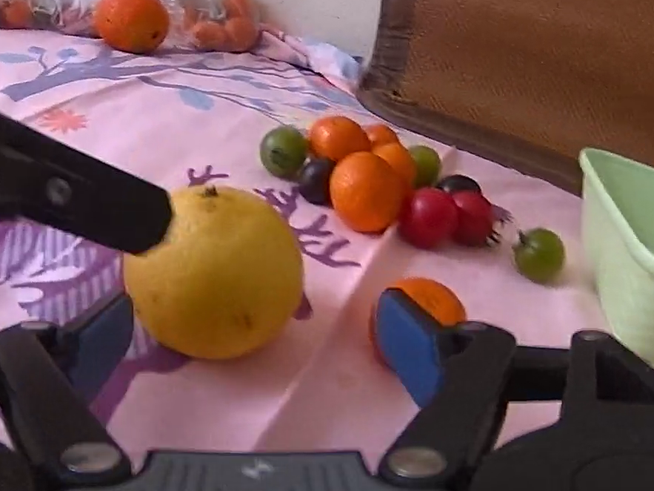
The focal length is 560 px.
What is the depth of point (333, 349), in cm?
20.1
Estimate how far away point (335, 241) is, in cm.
27.5
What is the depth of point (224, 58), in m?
0.566
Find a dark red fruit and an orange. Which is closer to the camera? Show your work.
Dark red fruit: pixel (428, 216), depth: about 27.3 cm
Orange: pixel (132, 21), depth: about 49.6 cm
Comparison: 27.3 < 49.6
Answer: dark red fruit
